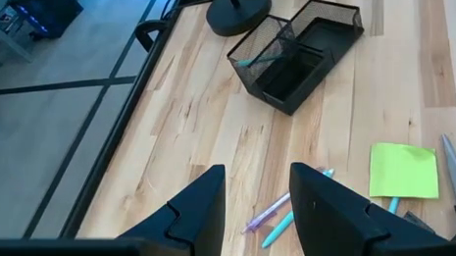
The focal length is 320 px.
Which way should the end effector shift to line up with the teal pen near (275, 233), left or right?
right
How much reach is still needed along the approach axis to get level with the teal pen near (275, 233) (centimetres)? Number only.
24.9
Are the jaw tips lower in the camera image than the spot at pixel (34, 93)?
yes
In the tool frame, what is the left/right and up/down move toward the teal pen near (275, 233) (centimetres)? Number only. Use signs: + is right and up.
[4.7, -22.5]
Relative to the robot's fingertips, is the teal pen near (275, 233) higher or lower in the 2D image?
lower
